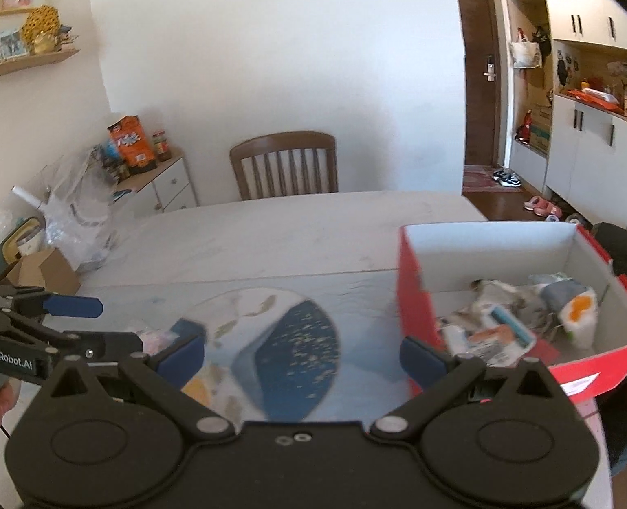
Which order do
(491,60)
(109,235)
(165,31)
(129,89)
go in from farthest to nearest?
(491,60), (129,89), (165,31), (109,235)

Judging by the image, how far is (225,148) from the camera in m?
1.277

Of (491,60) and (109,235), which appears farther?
(491,60)

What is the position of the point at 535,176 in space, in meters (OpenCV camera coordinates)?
(1.998, -0.723, 2.131)

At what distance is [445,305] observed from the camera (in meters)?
0.368

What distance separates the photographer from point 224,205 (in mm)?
726

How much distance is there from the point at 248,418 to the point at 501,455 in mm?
289

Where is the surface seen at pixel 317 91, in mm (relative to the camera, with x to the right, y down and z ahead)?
(19, -674, 1123)

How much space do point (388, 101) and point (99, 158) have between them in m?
1.285

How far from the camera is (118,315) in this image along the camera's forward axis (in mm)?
429

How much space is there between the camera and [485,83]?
7.461 feet

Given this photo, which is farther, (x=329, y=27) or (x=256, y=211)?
(x=329, y=27)

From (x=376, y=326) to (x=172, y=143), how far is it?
51.64 inches

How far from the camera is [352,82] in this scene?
3.577 ft

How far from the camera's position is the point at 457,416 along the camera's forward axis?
0.174ft

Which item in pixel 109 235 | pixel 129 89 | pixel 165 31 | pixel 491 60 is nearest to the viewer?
pixel 109 235

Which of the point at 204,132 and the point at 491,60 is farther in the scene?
the point at 491,60

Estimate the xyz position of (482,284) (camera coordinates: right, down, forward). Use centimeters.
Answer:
(20.9, 3.4, 33.1)

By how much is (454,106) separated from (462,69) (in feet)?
0.592

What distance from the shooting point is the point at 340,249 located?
513mm

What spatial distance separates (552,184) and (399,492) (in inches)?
109.45

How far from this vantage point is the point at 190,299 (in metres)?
0.447

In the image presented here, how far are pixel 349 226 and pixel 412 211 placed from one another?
0.139m
